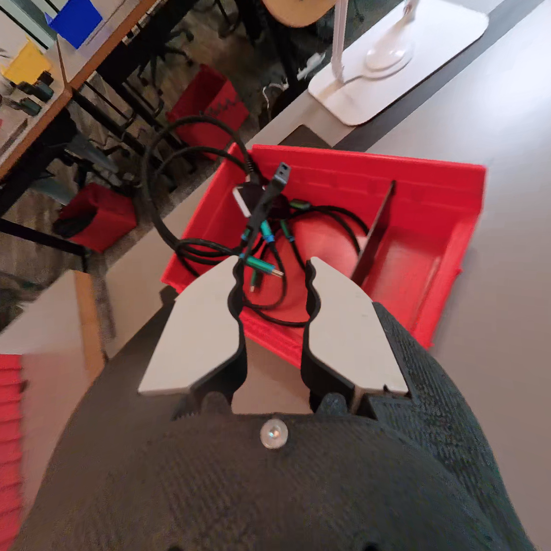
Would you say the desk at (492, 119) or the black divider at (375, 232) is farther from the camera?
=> The desk.
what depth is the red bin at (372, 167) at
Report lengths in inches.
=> ~9.2in.
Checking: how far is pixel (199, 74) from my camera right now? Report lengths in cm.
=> ~148.9cm.
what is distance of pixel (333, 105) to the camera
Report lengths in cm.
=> ~39.3cm.
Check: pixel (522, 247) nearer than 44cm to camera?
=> Yes.
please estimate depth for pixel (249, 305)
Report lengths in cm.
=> ~32.5cm.
